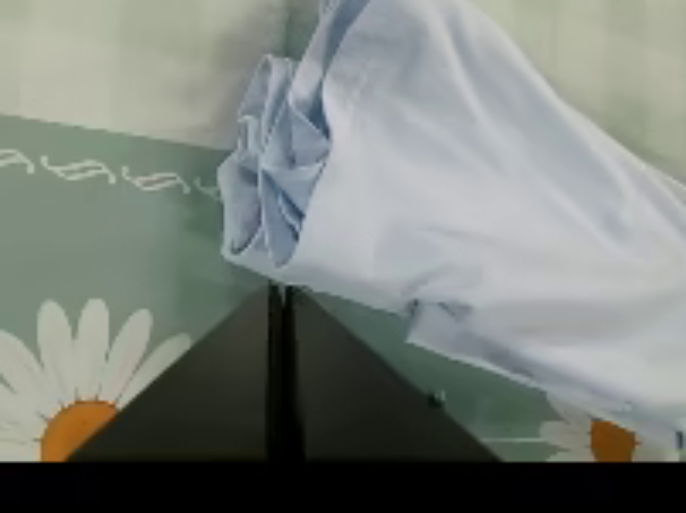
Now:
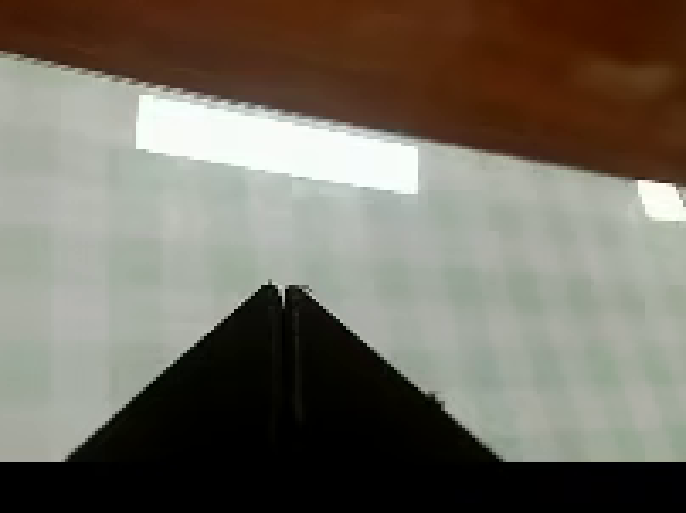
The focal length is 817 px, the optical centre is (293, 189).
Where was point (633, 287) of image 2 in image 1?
out of view
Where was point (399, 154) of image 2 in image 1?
out of view
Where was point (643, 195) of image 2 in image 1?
out of view
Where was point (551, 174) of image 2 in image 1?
out of view
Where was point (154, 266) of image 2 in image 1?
out of view
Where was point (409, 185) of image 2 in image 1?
out of view
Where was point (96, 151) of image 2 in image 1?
out of view
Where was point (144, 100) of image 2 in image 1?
out of view
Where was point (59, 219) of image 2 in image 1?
out of view
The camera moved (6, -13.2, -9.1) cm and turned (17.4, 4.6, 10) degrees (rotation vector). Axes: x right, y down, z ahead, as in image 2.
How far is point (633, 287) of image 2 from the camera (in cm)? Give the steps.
In image 1: out of view, so can't triangulate
Depth by eye ≈ 83.7 cm
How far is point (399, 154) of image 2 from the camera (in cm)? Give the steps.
In image 1: out of view, so can't triangulate
Depth by eye ≈ 74.7 cm
